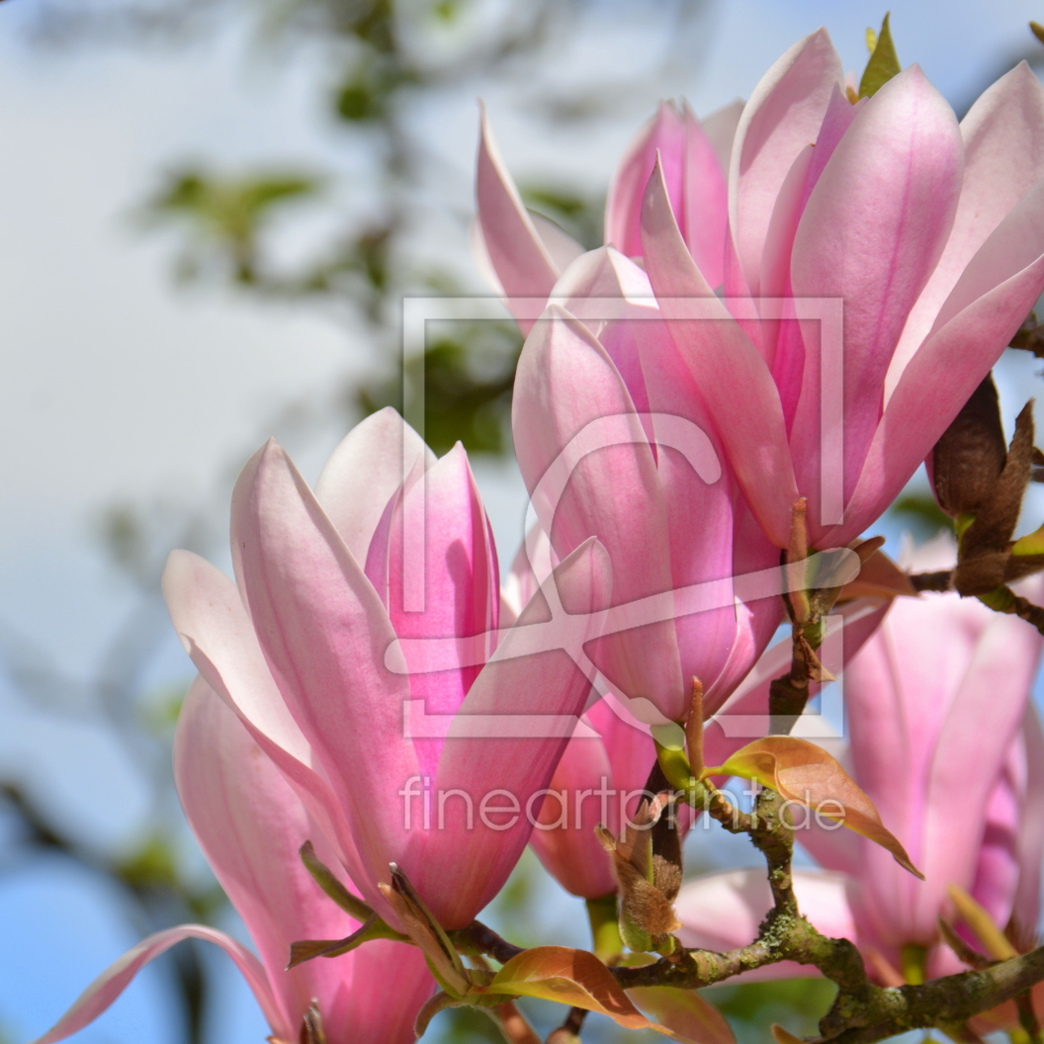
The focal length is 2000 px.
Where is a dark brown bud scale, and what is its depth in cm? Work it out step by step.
Pixel: (971, 454)
Edges: (953, 517), (991, 376)
Apparent size = sqrt((991 - 953)^2 + (517 - 376)^2) = 146 px
Physical size ≈ 3.1 cm
Distance from the camera = focal length * physical size / apparent size = 2000 * 3.1 / 146 = 42.5 cm
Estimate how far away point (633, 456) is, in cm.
38.1
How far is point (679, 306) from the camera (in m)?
0.385
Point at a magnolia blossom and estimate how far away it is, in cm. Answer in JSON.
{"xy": [821, 244], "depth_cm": 38.6}
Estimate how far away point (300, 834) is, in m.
0.447
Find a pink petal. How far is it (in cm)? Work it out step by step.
Pixel: (326, 651)
Edges: (259, 453), (397, 856)
Apparent size = sqrt((397 - 259)^2 + (856 - 453)^2) = 426 px
Physical size ≈ 8.2 cm
Distance from the camera = focal length * physical size / apparent size = 2000 * 8.2 / 426 = 38.5 cm
